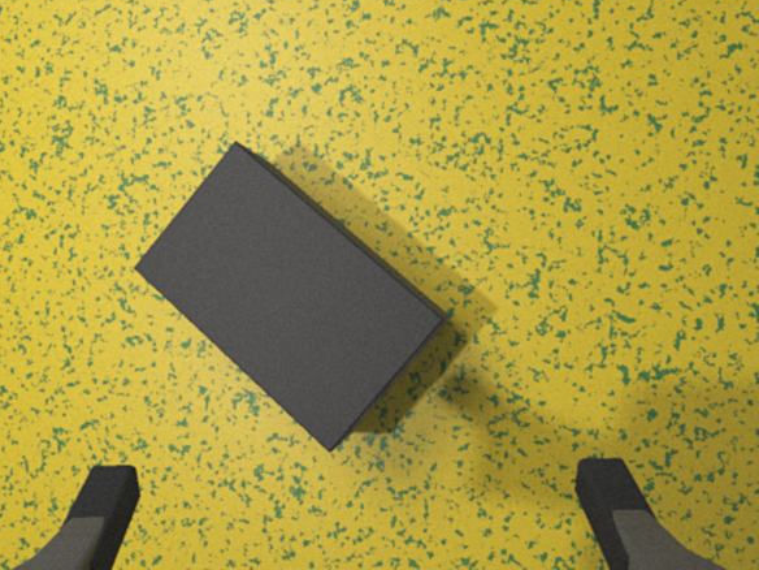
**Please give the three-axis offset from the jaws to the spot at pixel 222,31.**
5.4 cm left, 7.1 cm up, 19.7 cm forward

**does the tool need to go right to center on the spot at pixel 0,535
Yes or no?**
no

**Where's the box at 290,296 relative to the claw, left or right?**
left

